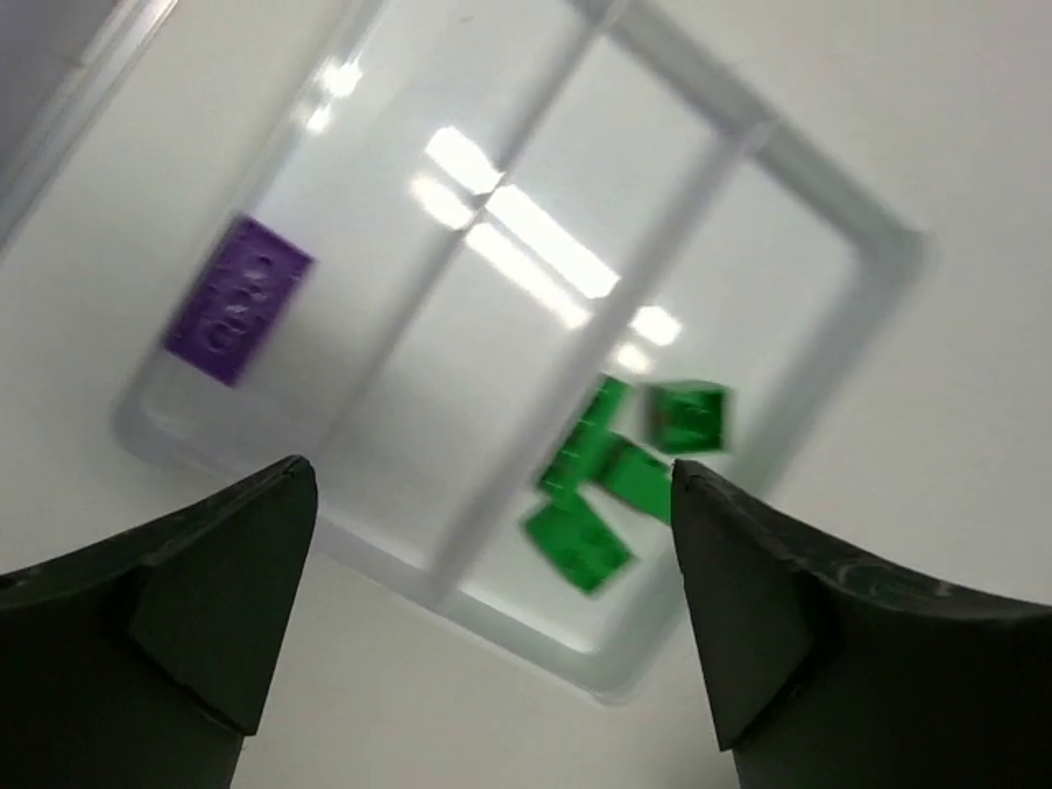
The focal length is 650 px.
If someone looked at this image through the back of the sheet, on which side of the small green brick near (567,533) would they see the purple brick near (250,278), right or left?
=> right
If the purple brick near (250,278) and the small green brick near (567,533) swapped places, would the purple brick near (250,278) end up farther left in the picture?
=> no
